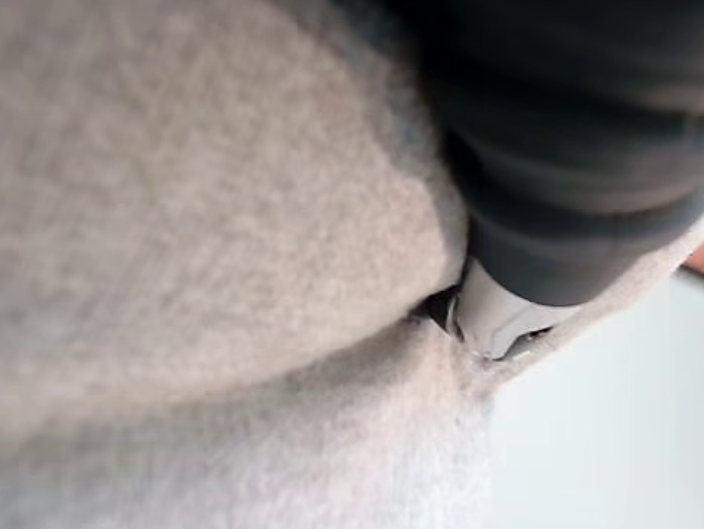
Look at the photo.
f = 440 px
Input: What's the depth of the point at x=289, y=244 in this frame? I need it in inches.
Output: 2.7
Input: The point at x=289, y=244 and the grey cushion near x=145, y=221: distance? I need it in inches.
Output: 0.8
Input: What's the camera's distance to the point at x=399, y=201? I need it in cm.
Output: 7.6
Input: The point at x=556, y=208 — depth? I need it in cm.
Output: 6.6
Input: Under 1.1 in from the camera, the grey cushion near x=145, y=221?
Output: no
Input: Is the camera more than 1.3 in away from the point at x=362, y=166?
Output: yes
